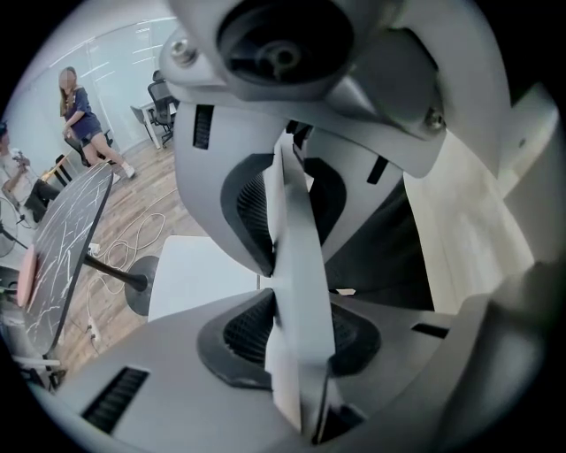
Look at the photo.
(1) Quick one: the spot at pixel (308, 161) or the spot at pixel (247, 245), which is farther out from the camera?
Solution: The spot at pixel (247, 245)
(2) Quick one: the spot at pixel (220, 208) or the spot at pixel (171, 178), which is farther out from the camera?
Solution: The spot at pixel (171, 178)
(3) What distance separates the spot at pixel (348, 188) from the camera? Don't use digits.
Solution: Sixty-six millimetres
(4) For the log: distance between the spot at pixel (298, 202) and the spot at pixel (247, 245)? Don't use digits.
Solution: Forty-four millimetres
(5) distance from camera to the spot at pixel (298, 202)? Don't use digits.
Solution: Seventy-three millimetres
